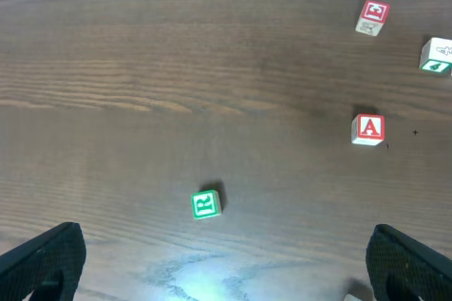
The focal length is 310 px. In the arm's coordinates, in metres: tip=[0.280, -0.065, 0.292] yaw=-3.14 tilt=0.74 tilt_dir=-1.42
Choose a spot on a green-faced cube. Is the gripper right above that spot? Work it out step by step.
Green-faced cube: at (439, 53)
Where the gripper would land: (252, 223)
Gap right in the image: about 0.231 m
Gap up in the image: about 0.200 m
Image right, in the arm's axes = (cos(yaw), sin(yaw)) = (cos(-3.14), sin(-3.14)) = (-1.000, -0.002)
Image up, in the arm's axes = (-sin(yaw), cos(yaw)) = (0.002, -1.000)
Move = gap right * image right + gap up * image up = 0.231 * (-1.000, -0.002) + 0.200 * (0.002, -1.000) = (-0.231, -0.200) m
Goal = tip + move = (0.280, -0.065) + (-0.231, -0.200) = (0.049, -0.265) m
Length of the move = sqrt((-0.231)^2 + (-0.200)^2) = 0.306 m
Lined up (within 0.02 m)? 0.306 >= 0.02, so no
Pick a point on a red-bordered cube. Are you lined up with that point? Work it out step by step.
Red-bordered cube: at (367, 124)
Where the gripper would land: (252, 223)
Gap right in the image: about 0.138 m
Gap up in the image: about 0.113 m
Image right, in the arm's axes = (cos(yaw), sin(yaw)) = (cos(-3.14), sin(-3.14)) = (-1.000, -0.002)
Image up, in the arm's axes = (-sin(yaw), cos(yaw)) = (0.002, -1.000)
Move = gap right * image right + gap up * image up = 0.138 * (-1.000, -0.002) + 0.113 * (0.002, -1.000) = (-0.138, -0.113) m
Goal = tip + move = (0.280, -0.065) + (-0.138, -0.113) = (0.142, -0.178) m
Length of the move = sqrt((-0.138)^2 + (-0.113)^2) = 0.178 m
Lined up (within 0.02 m)? 0.178 >= 0.02, so no
